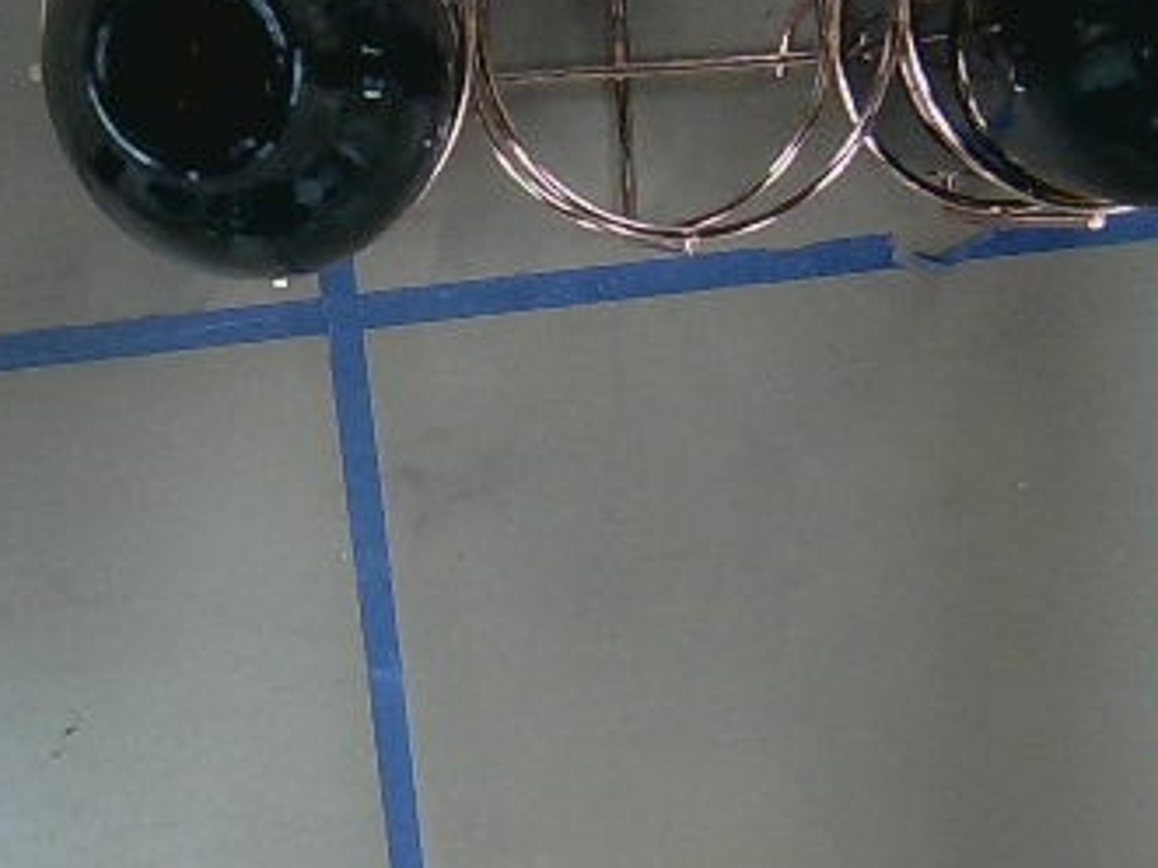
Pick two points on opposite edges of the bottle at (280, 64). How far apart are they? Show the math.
Real size ≈ 7.3 cm
Edges: (43, 64), (460, 64)
Size in pixels = 460 - 43 = 417 px
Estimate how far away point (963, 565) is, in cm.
46.7
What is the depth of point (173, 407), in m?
0.449
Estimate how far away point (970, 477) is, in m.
0.461
